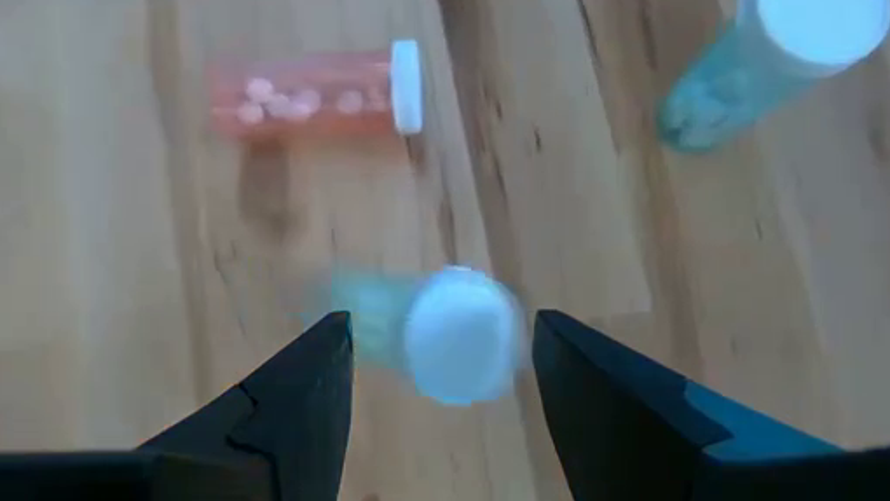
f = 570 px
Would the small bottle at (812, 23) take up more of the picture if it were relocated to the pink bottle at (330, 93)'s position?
no
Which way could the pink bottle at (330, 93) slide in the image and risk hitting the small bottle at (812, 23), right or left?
right
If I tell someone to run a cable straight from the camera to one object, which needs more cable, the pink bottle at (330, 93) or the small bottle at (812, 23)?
the pink bottle
